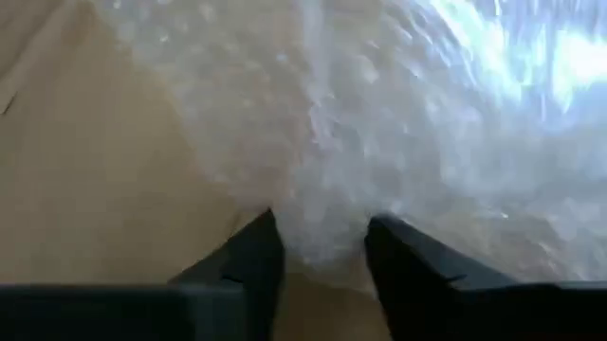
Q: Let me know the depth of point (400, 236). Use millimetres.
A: 79
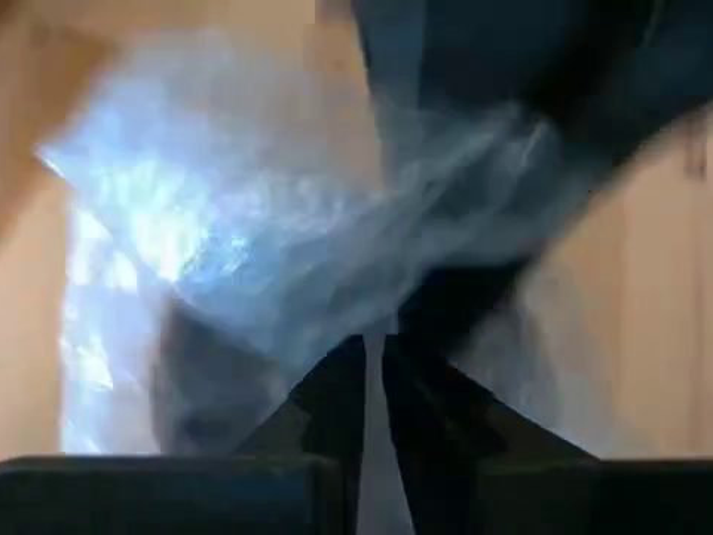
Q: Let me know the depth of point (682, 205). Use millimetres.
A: 275
